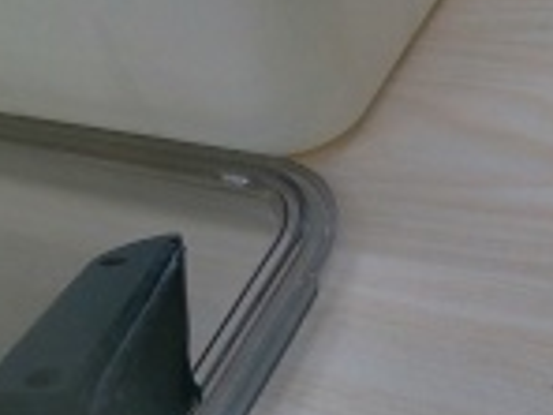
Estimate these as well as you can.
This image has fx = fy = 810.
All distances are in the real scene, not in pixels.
The distance of the spot at (20, 185) from the spot at (237, 162) is about 7 cm.
The camera sees the spot at (237, 162) at a depth of 23 cm.
The spot at (76, 271) and the spot at (394, 16) sit about 11 cm from each other.
distance from the spot at (356, 158) to the spot at (356, 95) is roughly 2 cm
The spot at (20, 185) has a depth from the camera of 25 cm.
The estimated depth of the spot at (356, 158) from the camera is 22 cm.
In camera coordinates, the spot at (76, 271) has a depth of 22 cm.
